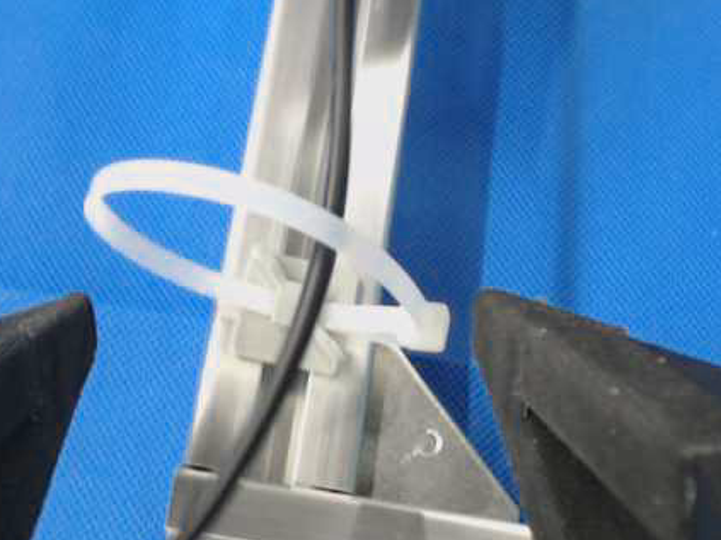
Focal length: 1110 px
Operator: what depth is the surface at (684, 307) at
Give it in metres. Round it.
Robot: 0.24 m
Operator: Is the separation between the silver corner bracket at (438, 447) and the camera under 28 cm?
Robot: yes
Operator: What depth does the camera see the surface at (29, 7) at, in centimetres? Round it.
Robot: 25 cm
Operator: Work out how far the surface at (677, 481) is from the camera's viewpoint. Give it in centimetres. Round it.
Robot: 9 cm
